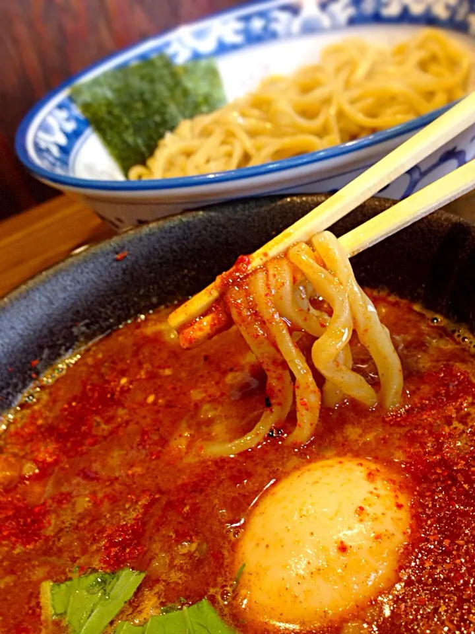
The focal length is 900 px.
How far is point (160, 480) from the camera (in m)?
0.26
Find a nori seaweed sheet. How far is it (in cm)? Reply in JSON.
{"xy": [146, 103], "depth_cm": 42.1}
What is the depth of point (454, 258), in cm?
26.5
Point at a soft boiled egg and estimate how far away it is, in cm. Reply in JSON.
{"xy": [322, 543], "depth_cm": 22.8}
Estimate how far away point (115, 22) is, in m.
0.52
